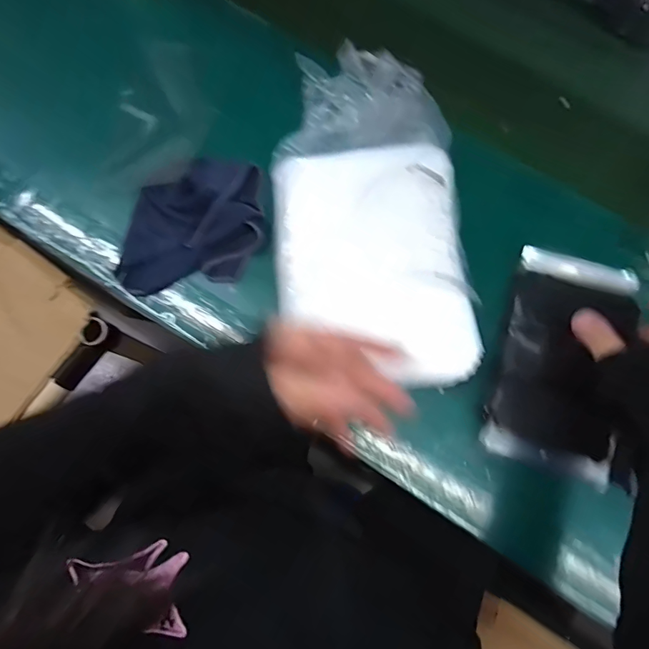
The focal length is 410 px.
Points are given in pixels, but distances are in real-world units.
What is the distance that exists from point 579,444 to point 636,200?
11.22 inches

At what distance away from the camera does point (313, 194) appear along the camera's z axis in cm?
38.5

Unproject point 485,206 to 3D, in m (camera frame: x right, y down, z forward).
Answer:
(0.212, -0.153, 0.560)

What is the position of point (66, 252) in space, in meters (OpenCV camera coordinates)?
(-0.257, -0.070, 0.407)

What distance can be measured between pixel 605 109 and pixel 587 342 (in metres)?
0.32

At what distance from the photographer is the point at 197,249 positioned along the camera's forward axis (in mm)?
404

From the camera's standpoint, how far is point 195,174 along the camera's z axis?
412 mm

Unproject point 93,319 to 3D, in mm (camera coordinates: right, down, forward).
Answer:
(-247, -4, 434)

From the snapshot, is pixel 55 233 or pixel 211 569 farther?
pixel 55 233

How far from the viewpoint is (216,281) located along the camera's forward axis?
414 mm

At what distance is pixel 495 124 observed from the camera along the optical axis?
0.54 meters

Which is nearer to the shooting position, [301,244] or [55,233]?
[301,244]

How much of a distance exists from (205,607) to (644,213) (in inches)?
21.61

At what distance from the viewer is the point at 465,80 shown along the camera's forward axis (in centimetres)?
54.4

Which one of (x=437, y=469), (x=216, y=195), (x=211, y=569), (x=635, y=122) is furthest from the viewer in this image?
(x=635, y=122)

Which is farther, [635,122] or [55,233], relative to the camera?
[635,122]

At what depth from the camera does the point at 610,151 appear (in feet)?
1.60

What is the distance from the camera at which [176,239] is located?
0.41m

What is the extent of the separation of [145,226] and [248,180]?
0.11 metres

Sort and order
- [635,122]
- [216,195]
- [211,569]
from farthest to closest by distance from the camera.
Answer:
[635,122] > [216,195] > [211,569]

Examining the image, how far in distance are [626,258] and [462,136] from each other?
9.59 inches

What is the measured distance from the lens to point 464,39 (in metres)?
0.55

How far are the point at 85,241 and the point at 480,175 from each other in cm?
48.2
